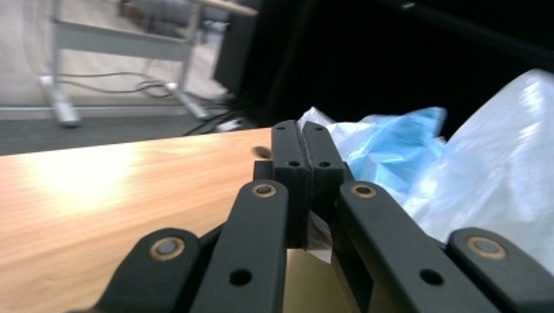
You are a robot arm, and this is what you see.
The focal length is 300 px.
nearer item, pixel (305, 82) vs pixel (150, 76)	pixel (305, 82)
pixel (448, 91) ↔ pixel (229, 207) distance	1.18m
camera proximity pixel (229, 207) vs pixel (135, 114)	pixel (229, 207)
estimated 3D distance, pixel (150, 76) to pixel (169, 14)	1.04m
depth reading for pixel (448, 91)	1.23m
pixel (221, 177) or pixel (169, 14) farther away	pixel (169, 14)
